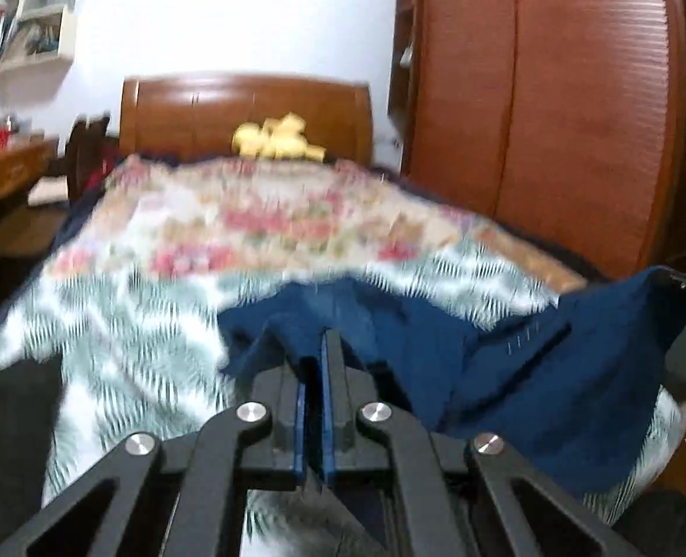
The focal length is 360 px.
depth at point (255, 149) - 1.67 m
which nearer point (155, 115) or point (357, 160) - Point (155, 115)
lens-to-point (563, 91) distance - 0.91 m
